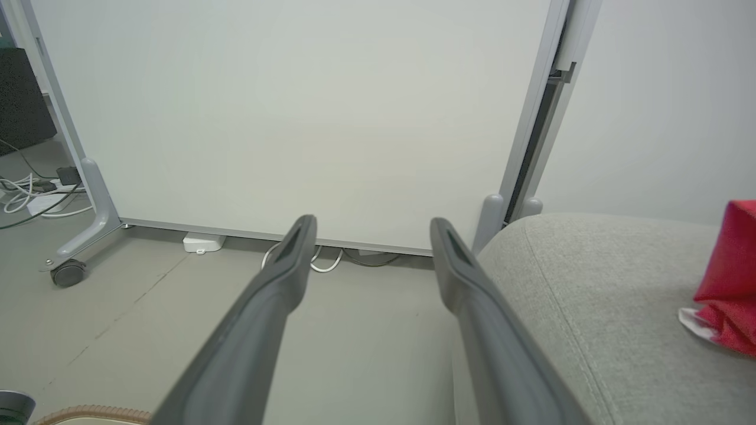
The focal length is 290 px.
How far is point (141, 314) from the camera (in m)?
0.60
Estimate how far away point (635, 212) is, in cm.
60.0
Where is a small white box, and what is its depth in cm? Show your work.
Position in the image: (201, 242)
Opposite edges: (183, 242), (221, 246)
Size in pixels = √((221 − 183)² + (246 − 242)²) = 38 px
Physical size ≈ 9.8 cm
Depth = focal length × physical size / size in pixels = 290 × 9.8 / 38 = 74.8 cm
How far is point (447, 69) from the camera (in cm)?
50.8
